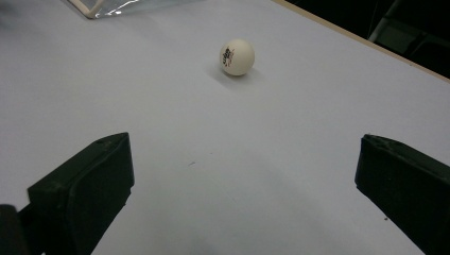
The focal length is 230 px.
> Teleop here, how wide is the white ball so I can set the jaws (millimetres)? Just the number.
37
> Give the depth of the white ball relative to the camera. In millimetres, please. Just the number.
243
